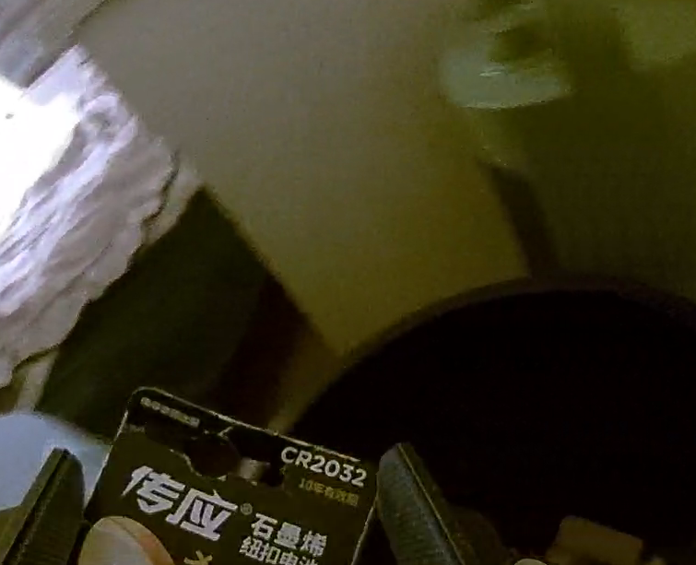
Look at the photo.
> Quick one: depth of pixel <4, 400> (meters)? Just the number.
0.638
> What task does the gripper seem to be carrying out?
Putting a package into a round container
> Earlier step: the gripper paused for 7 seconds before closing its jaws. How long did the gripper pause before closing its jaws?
7 seconds
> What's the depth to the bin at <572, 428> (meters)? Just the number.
0.329
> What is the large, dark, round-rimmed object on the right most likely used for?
Holding rubbish or other items
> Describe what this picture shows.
A gripper with dark jaws holds a black CR2032 button cell package with Chinese writing beside a large dark round container, with a crumpled whitish material at the left.
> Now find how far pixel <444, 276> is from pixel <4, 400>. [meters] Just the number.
0.581
